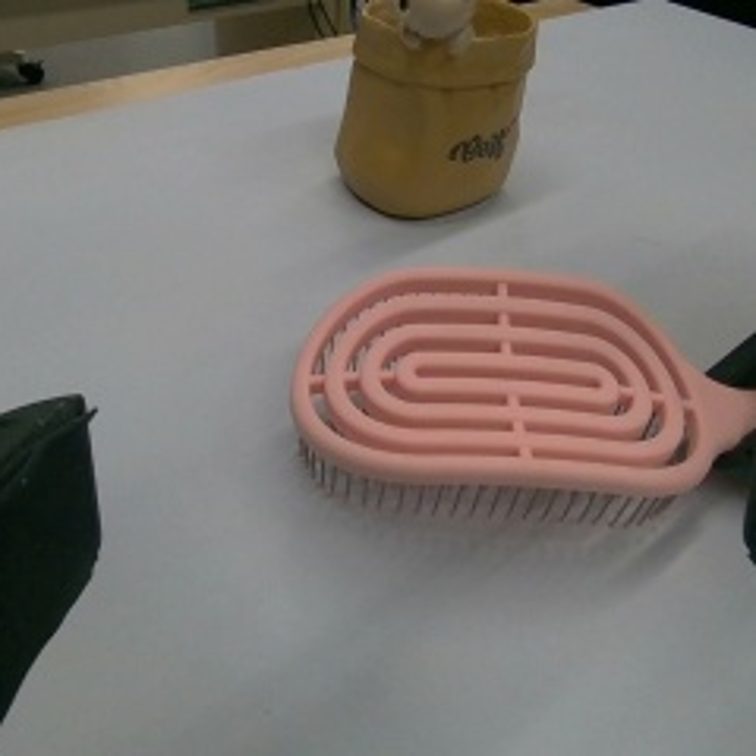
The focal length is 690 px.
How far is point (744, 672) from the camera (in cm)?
16.6
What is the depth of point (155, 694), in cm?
15.5
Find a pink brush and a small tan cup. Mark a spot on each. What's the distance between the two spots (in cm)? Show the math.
Pink brush: pixel (502, 398), depth ~ 18.7 cm
Small tan cup: pixel (426, 137), depth ~ 28.7 cm
Gap across the image ~ 10.7 cm
Depth gap = 28.7 - 18.7 = 10.0 cm
Total distance = sqrt(gap across the image**2 + depth gap**2) = sqrt(10.7**2 + 10.0**2) = 14.6 cm
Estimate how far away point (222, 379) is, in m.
0.232
